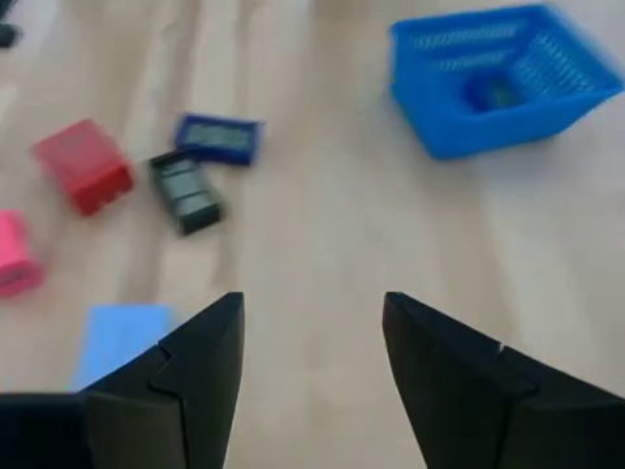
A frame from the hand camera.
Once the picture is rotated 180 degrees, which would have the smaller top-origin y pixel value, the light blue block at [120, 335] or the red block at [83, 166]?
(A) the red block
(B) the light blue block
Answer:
B
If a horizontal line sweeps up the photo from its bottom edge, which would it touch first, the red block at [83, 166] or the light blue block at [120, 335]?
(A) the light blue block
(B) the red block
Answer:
A
